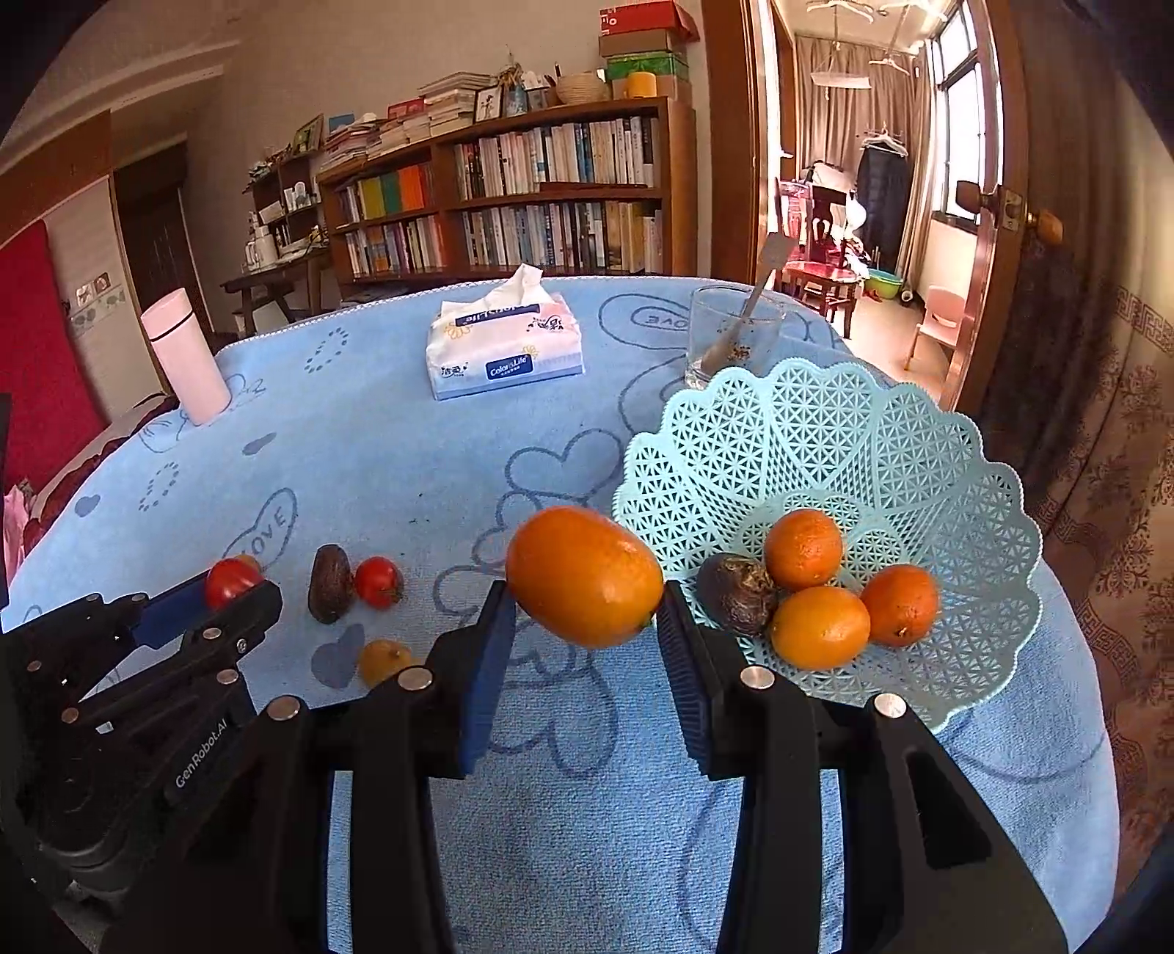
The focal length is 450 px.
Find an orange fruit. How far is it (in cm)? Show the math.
Location: (580, 574)
Edges: (552, 632), (612, 521)
Size in the image = √((612 − 552)² + (632 − 521)²) = 126 px
Actual size ≈ 3.1 cm
Distance = focal length × actual size / size in the image = 450 × 3.1 / 126 = 11.1 cm
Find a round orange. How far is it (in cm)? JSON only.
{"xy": [805, 544], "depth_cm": 17.8}
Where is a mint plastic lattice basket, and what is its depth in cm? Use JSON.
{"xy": [739, 452], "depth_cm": 25.1}
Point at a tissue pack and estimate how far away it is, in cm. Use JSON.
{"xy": [511, 343], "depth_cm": 34.4}
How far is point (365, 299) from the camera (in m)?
1.786
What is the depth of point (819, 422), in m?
0.246
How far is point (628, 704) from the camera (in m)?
0.170
